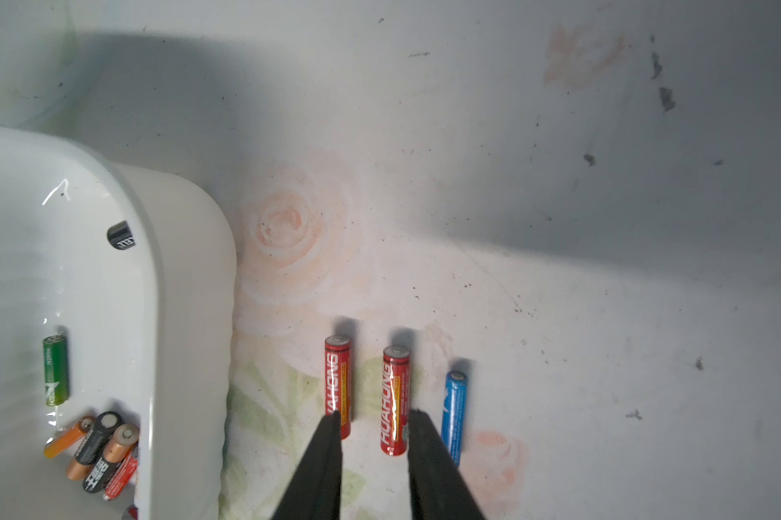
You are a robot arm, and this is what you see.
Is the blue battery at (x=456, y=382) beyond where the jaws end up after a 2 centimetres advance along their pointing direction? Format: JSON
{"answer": true}

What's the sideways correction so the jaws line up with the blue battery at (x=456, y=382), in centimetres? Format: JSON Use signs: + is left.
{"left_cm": -4.3}

